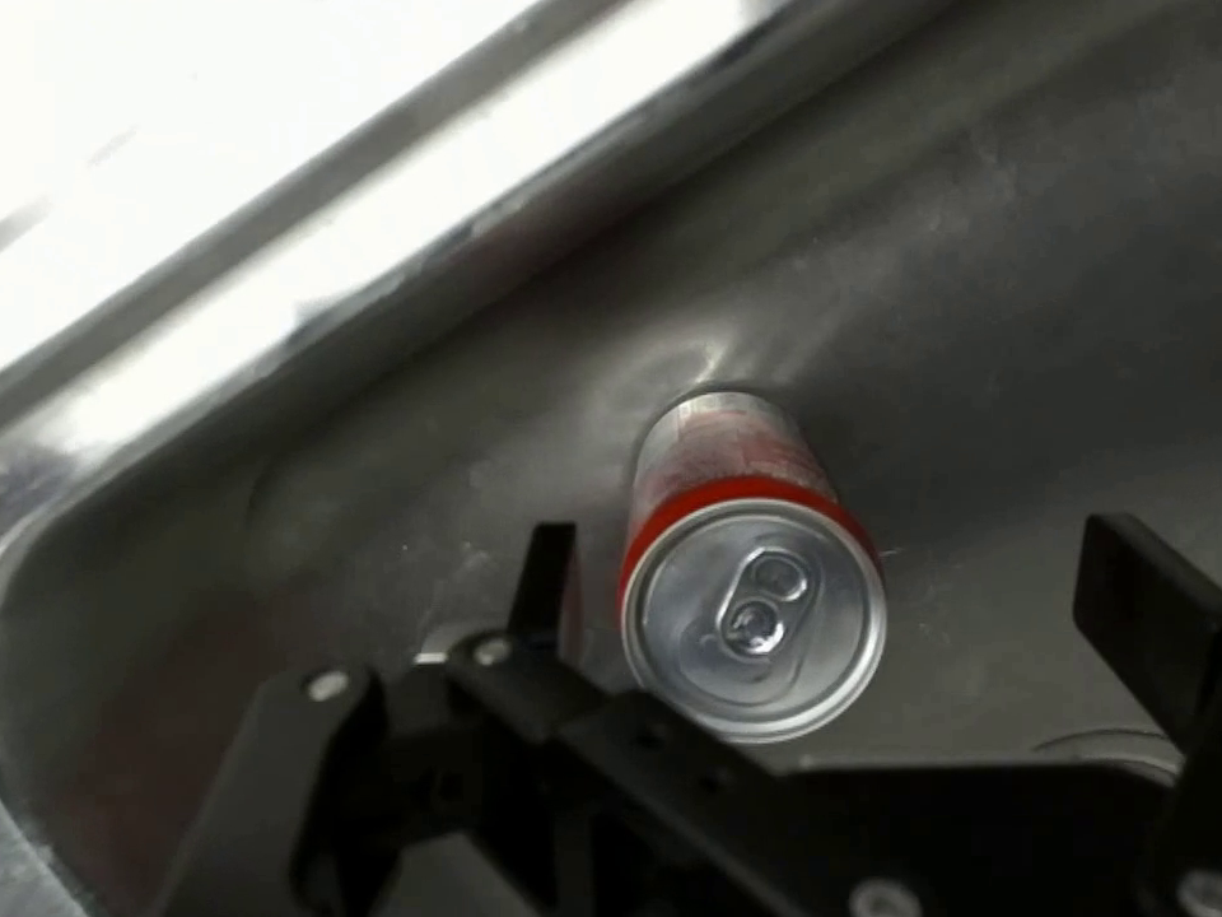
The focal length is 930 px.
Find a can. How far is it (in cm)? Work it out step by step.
Position in the image: (750, 587)
Endpoints: (623, 567), (878, 567)
Apparent span = 878 - 623 = 255 px
Actual span: about 5.4 cm
Depth = focal length * actual span / apparent span = 930 * 5.4 / 255 = 19.7 cm
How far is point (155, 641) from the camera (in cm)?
21.3
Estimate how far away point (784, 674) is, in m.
0.204
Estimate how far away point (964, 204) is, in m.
0.270
